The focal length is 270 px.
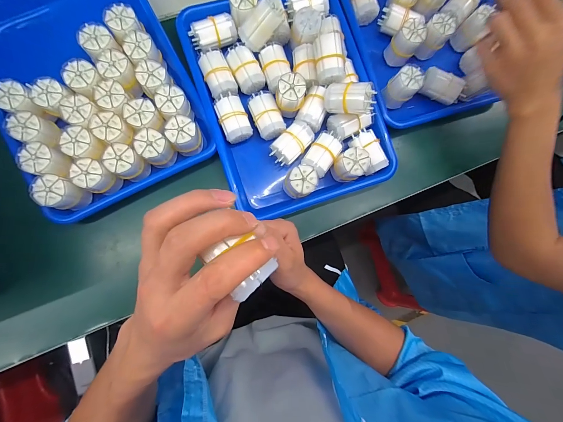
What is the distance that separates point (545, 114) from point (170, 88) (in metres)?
0.465

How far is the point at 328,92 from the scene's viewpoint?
36.4cm

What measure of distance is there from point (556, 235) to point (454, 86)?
0.248m

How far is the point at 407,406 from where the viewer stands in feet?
0.851

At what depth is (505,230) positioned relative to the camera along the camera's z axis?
390 millimetres

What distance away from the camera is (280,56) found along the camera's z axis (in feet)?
1.262

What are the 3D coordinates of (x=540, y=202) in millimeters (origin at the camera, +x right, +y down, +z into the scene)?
(345, -11, 356)

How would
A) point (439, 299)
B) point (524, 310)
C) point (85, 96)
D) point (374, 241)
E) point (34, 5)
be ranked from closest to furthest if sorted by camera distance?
point (85, 96) → point (34, 5) → point (524, 310) → point (439, 299) → point (374, 241)

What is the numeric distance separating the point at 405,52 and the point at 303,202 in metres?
0.273

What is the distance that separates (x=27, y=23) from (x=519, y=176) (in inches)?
28.91

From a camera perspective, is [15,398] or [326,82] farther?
[15,398]

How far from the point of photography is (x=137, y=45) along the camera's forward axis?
0.341 metres

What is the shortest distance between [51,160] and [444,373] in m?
0.533

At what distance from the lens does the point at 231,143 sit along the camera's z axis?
385 mm

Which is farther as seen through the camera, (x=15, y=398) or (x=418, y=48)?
(x=15, y=398)

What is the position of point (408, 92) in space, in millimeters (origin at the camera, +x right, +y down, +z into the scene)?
(181, -168, 379)

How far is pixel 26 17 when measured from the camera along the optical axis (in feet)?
1.270

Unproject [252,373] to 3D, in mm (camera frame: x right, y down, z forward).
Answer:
(-39, 217, 354)

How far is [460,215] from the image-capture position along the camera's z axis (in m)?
0.592

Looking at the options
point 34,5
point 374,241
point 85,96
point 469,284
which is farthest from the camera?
point 374,241

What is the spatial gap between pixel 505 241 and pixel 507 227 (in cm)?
2.3

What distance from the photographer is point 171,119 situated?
33.7cm

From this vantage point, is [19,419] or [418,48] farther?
[19,419]
